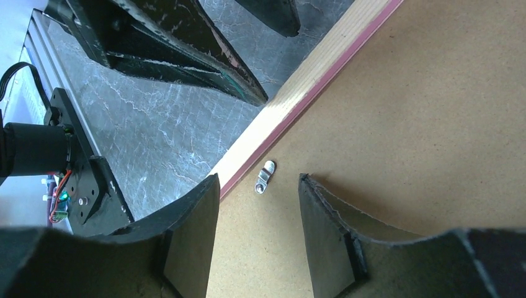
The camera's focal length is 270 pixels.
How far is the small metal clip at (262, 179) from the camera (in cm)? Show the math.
Actual size: about 2.4 cm
Edge pixels: (256, 192), (272, 160)
Size in the image = sqrt((272 - 256)^2 + (192 - 160)^2) = 36 px
Distance from the camera = focal length * actual size / size in the image = 270 * 2.4 / 36 = 18.0 cm
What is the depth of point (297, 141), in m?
0.16
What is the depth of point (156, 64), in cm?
13.3
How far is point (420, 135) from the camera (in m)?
0.12
